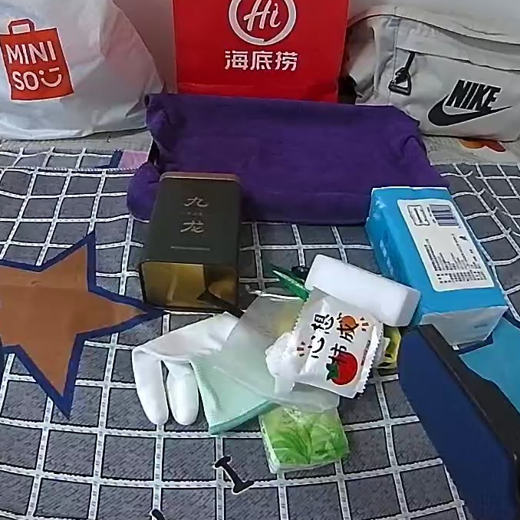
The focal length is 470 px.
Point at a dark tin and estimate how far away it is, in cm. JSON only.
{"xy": [190, 239], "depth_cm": 38.4}
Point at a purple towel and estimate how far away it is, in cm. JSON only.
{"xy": [278, 152], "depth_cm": 58.9}
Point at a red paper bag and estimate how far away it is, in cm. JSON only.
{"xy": [258, 5], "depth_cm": 55.8}
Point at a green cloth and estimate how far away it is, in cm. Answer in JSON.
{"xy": [237, 396], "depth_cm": 30.5}
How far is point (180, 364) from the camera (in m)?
0.326
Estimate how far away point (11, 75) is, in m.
0.535
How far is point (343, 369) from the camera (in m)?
0.289
